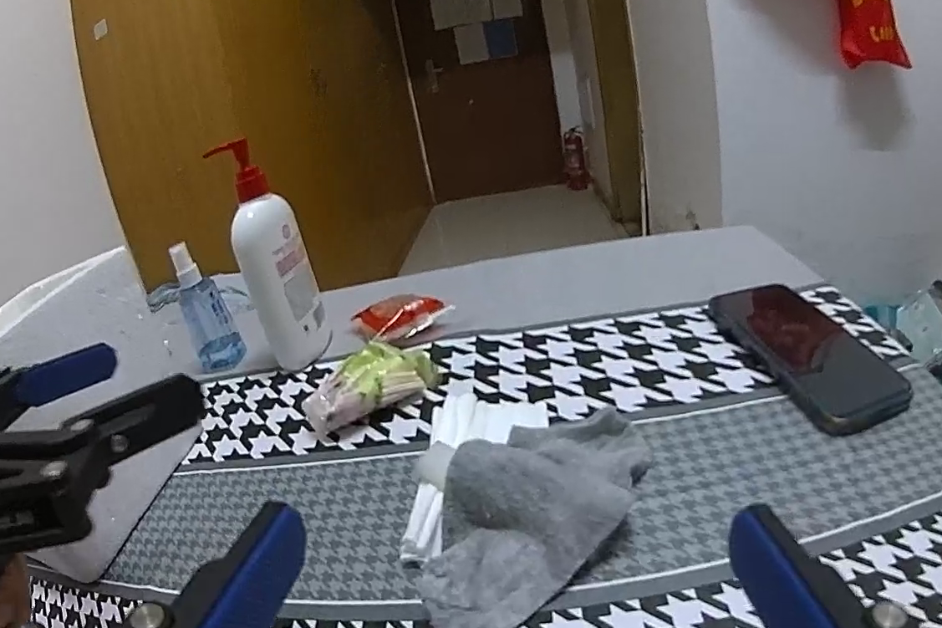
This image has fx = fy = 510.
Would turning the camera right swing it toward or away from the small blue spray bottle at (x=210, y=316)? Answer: away from
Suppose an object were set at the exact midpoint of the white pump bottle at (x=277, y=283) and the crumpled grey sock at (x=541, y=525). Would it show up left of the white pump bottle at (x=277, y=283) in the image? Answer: no
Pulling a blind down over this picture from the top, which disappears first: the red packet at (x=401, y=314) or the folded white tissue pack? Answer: the red packet
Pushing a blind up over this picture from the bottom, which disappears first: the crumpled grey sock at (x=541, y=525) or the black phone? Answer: the crumpled grey sock
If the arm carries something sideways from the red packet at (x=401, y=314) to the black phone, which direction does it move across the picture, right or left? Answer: right
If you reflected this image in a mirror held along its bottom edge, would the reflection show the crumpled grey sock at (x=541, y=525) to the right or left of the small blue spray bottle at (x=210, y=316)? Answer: right
